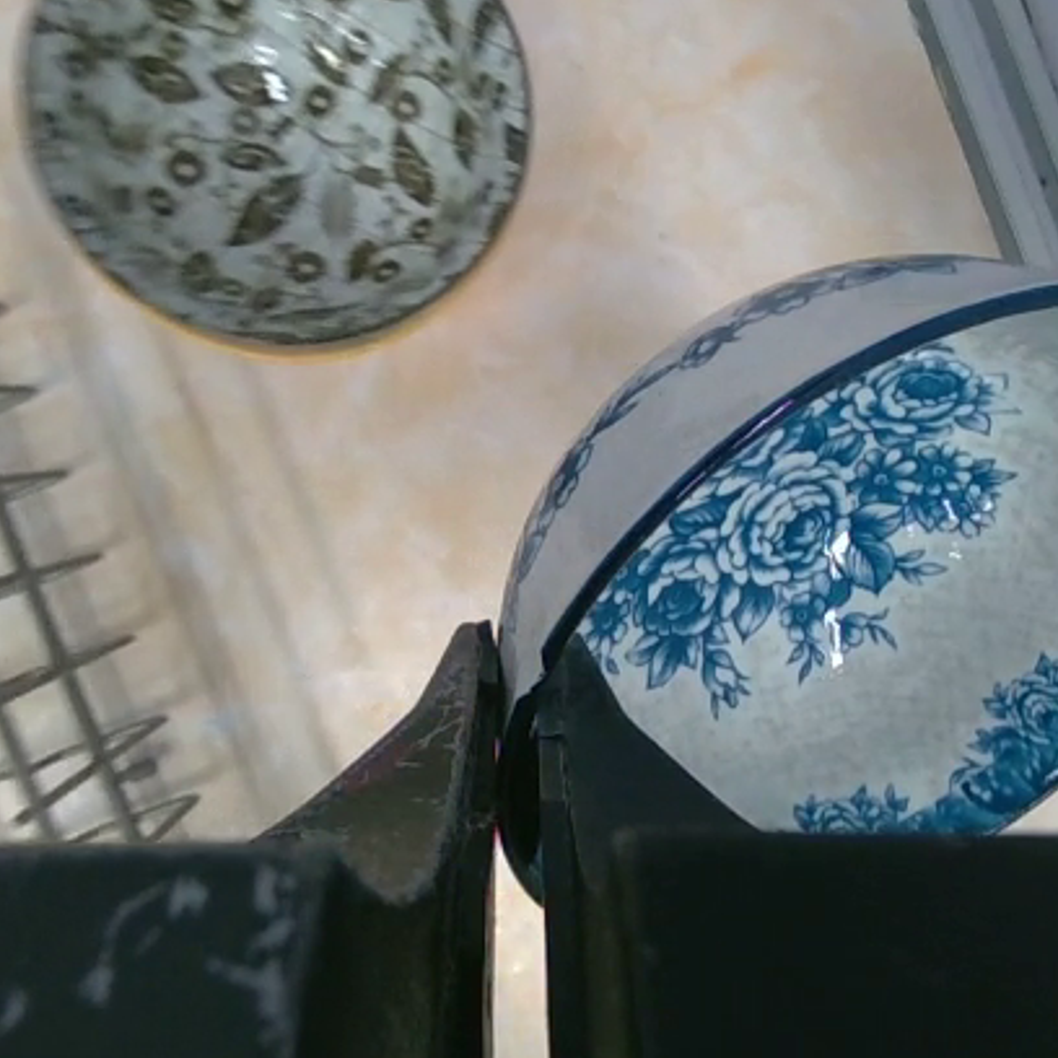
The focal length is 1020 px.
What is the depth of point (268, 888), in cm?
3.3
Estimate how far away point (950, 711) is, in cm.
17.8
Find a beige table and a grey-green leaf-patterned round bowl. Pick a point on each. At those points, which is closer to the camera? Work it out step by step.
Beige table: pixel (711, 180), depth ≈ 33.9 cm
Grey-green leaf-patterned round bowl: pixel (276, 107), depth ≈ 28.0 cm
Comparison: 28.0 < 33.9
Answer: grey-green leaf-patterned round bowl
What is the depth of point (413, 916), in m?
0.043
